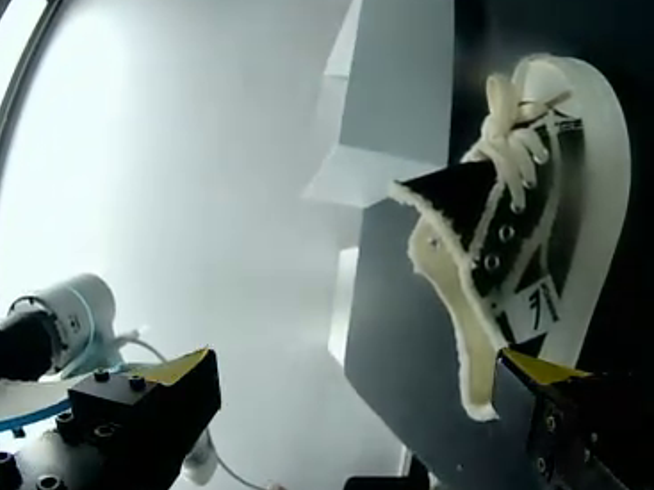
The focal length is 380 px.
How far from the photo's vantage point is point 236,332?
158.9 cm

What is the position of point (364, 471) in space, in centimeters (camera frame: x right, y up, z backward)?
(16.8, -117.2, -168.6)

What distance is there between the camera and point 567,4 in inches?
8.74

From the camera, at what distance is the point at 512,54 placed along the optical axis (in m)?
0.310

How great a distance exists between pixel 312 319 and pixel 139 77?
1395 millimetres

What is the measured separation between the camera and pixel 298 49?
1597 mm

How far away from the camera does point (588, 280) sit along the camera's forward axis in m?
0.186

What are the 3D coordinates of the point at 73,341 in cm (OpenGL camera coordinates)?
(-30.3, -11.7, -36.5)

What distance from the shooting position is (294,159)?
5.291ft

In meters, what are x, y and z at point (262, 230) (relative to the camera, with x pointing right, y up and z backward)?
(-0.276, 0.060, -1.602)

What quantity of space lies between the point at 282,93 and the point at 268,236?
2.104 ft

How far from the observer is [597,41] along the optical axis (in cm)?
19.4

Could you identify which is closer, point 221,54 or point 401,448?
point 221,54

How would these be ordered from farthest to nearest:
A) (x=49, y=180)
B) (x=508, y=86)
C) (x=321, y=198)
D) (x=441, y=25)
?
(x=49, y=180) → (x=321, y=198) → (x=441, y=25) → (x=508, y=86)

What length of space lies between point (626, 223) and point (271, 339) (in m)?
1.565

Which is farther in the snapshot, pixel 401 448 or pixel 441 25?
pixel 401 448

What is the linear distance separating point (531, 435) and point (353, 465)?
6.338 ft

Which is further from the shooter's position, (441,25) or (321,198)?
(321,198)

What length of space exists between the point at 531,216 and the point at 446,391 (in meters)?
0.245

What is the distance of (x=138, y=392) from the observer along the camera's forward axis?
7.7 cm

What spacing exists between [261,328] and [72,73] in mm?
1593

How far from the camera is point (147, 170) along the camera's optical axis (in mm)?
1518

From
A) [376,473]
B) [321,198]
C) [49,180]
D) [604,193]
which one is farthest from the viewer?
[376,473]
